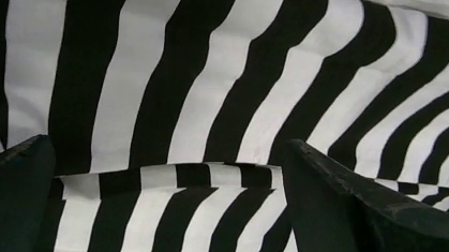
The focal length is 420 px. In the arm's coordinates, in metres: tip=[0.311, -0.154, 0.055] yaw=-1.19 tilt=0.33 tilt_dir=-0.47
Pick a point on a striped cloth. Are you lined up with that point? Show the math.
Striped cloth: pixel (170, 64)
Spot straight below the gripper: (144, 82)
Gap right in the picture ≈ 0.012 m
Gap up in the picture ≈ 0.007 m
Picture right, in the arm's axes = (cos(yaw), sin(yaw)) = (cos(-1.19), sin(-1.19)) = (0.372, -0.928)
Picture up, in the arm's axes = (-sin(yaw), cos(yaw)) = (0.928, 0.372)
Move = gap right × picture right + gap up × picture up = 0.012 × (0.372, -0.928) + 0.007 × (0.928, 0.372) = (0.011, -0.009) m
New position = tip + move = (0.311, -0.154) + (0.011, -0.009) = (0.322, -0.163) m
Distance to move = √(0.011² + (-0.009)²) = 0.014 m
Lined up (within 0.02 m)? 0.014 < 0.02, so yes
